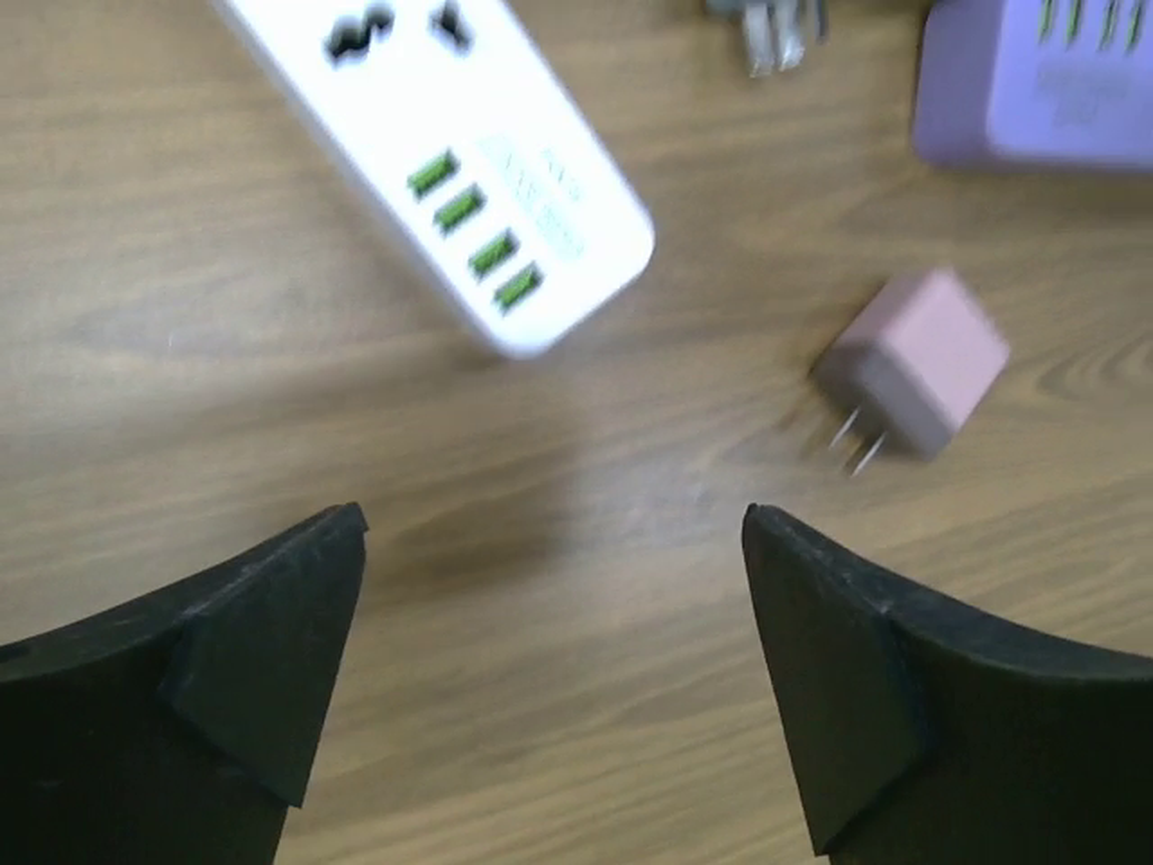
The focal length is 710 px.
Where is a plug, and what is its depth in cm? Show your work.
Pixel: (910, 361)
Opposite edges: (854, 432), (975, 299)
Size in pixels = √((975 − 854)² + (432 − 299)²) = 180 px
True size ≈ 5.2 cm
Depth = focal length × true size / size in pixels = 710 × 5.2 / 180 = 20.5 cm
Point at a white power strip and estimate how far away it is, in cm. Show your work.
Pixel: (453, 163)
Opposite edges: (364, 189), (537, 54)
Size in pixels = √((537 − 364)² + (189 − 54)²) = 219 px
True size ≈ 5.0 cm
Depth = focal length × true size / size in pixels = 710 × 5.0 / 219 = 16.2 cm
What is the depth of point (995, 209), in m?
0.236
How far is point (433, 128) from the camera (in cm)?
15.5
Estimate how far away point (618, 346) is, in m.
0.204
